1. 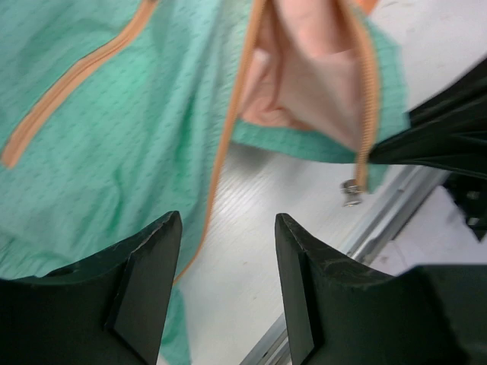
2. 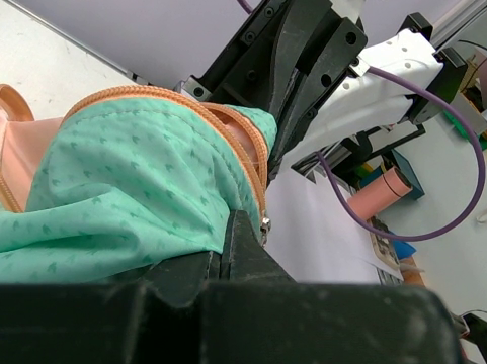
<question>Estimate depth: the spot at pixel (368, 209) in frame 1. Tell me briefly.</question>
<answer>12.8 inches, roughly.</answer>
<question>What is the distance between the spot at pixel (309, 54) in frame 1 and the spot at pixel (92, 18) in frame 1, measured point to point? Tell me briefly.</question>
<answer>Around 5.5 inches, point to point.</answer>
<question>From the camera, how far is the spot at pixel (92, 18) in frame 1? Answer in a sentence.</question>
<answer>The spot at pixel (92, 18) in frame 1 sits about 7.4 inches away.</answer>
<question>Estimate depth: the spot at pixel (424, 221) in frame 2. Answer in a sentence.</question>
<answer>The depth is 98.2 inches.</answer>
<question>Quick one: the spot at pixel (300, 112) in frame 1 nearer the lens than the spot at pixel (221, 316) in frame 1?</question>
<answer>yep</answer>
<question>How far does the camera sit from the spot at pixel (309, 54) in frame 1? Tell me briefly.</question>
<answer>Roughly 6.4 inches.</answer>
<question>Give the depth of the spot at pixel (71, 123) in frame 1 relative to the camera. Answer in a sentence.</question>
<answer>I'd say 7.6 inches.</answer>
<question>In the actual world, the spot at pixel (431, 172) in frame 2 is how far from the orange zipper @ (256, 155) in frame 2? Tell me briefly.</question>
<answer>Looks like 108.9 inches.</answer>
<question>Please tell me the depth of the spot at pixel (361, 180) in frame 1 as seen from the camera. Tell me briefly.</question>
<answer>Somewhere near 6.5 inches.</answer>
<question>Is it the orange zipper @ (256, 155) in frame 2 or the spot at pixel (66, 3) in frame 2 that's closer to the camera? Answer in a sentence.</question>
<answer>It looks like the orange zipper @ (256, 155) in frame 2 is nearer.</answer>
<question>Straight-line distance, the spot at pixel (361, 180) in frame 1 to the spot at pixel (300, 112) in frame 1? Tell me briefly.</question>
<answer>Close to 2.2 inches.</answer>
